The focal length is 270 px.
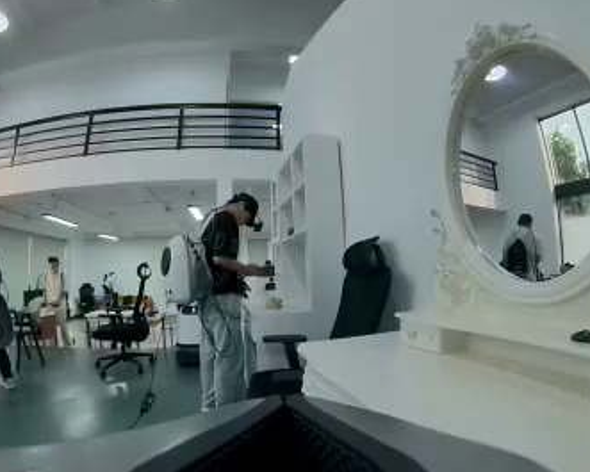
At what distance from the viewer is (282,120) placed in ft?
12.715

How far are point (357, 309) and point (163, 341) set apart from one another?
293.9 cm

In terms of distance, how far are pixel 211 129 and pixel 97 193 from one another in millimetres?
2018

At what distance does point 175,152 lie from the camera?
11.863 feet

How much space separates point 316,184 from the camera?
5.560 ft

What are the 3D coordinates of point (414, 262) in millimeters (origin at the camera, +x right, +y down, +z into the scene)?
(478, 100, 1023)

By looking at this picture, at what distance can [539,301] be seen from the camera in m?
0.449

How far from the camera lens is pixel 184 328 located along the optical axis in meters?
2.444

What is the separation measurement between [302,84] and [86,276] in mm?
4776

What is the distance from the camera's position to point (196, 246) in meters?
1.534

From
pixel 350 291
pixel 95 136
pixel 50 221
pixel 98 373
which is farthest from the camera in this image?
pixel 50 221

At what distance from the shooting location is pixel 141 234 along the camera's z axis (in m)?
4.461

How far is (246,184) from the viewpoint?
3820 millimetres

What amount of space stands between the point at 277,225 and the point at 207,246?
86.6cm

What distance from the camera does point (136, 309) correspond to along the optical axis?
7.983ft

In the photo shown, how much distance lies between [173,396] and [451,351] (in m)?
2.069

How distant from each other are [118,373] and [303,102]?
3.374 meters

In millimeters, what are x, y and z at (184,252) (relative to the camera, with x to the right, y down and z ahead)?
(-640, 85, 1497)

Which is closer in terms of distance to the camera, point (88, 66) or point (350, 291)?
point (350, 291)

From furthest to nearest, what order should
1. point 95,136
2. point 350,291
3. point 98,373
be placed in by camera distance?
point 95,136, point 98,373, point 350,291

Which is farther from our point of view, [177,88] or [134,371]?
[177,88]

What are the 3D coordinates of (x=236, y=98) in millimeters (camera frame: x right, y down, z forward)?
(-915, -2182, 4052)

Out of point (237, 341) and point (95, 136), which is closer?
point (237, 341)
